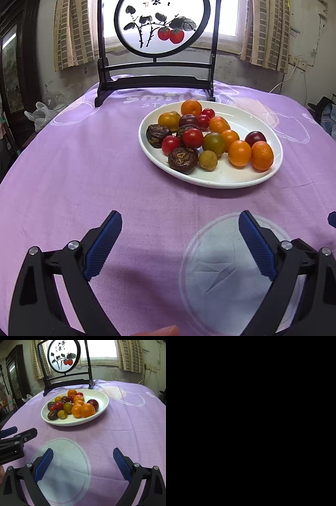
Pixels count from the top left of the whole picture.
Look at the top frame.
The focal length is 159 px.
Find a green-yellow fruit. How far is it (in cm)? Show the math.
Pixel: (214, 143)
Endpoints: (204, 138), (226, 149)
Size in the image = sqrt((226 - 204)^2 + (149 - 138)^2) = 25 px
Real size: about 3.7 cm
Distance from the camera = focal length * real size / size in the image = 159 * 3.7 / 25 = 23.5 cm
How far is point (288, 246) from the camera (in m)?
0.064
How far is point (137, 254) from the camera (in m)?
0.150
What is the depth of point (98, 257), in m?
0.070
